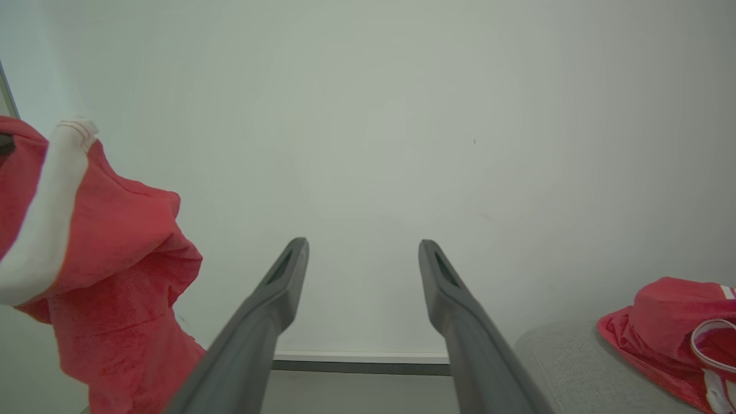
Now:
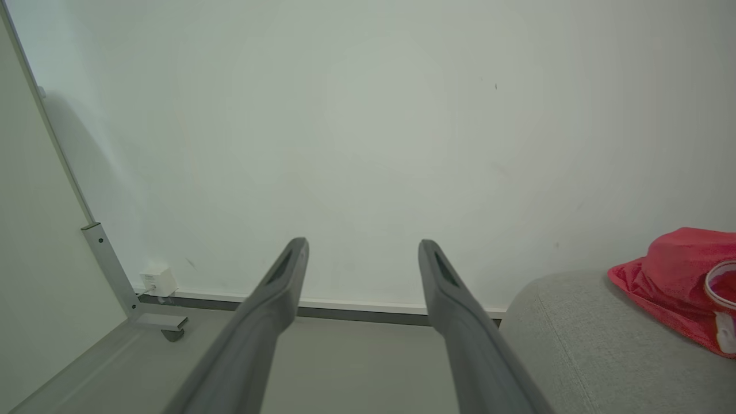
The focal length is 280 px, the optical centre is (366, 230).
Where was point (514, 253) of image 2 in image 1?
[508, 296]
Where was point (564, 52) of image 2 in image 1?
[534, 108]
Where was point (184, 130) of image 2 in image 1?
[178, 190]
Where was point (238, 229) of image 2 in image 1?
[232, 284]
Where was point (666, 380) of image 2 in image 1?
out of view
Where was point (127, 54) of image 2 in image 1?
[124, 122]
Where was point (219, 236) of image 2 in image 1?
[213, 291]
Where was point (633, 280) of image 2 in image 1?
[622, 334]
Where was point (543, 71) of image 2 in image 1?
[516, 126]
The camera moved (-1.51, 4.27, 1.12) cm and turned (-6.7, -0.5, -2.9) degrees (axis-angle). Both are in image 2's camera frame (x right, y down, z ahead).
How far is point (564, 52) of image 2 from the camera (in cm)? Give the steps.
Match in image 1: (534, 108)
Lens distortion: too large to triangulate
Estimated depth: about 47.3 cm
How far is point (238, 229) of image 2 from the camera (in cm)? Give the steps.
Match in image 1: (232, 284)
Lens distortion: small
Corrected for the turn = (232, 284) rotated by (6.7, 0.5, 2.9) degrees = (235, 244)
Parallax in y = 244 - 229 = 15 px
Pixels from centre = 244 - 230 = 14 px
Depth = (focal length * move down - pixels from centre * move ahead) / parallax = (280 * 4.27 - 14 * 1.12) / 15 = (1195.6 - 15.68) / 15 = 1179.92 / 15 = 78.7 cm
